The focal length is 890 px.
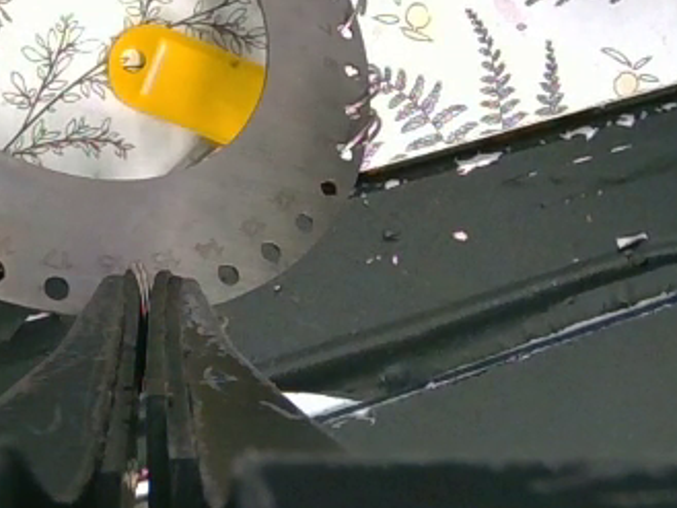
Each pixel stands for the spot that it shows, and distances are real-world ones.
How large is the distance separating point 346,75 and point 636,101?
4.95 inches

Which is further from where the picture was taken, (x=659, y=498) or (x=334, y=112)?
(x=334, y=112)

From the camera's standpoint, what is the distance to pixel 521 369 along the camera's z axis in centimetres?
28.2

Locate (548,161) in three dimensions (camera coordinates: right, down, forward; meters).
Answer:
(0.060, -0.028, 0.276)

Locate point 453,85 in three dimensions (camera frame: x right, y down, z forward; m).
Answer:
(0.031, -0.048, 0.259)

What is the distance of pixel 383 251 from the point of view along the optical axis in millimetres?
258

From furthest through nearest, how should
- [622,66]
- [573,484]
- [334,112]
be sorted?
[622,66] → [334,112] → [573,484]

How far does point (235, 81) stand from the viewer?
22.1 cm

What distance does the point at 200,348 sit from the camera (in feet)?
0.345

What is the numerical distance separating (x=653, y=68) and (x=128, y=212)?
0.621 feet

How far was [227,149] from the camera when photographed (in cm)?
18.5

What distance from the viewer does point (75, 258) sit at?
15.0 centimetres

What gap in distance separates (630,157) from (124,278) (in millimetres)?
198

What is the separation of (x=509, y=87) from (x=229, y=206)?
11.9 centimetres

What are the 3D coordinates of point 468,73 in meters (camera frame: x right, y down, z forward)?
(0.036, -0.052, 0.260)

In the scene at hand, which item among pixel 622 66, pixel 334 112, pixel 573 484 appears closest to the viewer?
pixel 573 484

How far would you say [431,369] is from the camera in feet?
0.886

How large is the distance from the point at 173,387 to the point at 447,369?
0.611ft

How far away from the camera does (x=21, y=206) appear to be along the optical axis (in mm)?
148

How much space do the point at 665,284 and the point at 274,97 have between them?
162mm

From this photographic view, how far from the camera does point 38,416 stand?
0.082 meters
